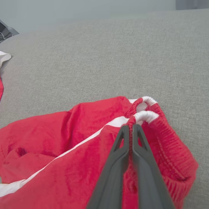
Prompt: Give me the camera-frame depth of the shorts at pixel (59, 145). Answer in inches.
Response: 8.2 inches.

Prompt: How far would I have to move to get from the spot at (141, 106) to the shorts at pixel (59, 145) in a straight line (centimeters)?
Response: 12.6 centimeters.

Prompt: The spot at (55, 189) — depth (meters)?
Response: 0.164 meters.

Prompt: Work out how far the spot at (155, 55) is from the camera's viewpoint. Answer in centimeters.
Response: 22.7 centimeters.

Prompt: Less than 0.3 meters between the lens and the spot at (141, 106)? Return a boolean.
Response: True

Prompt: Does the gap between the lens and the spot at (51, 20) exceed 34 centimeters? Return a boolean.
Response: True

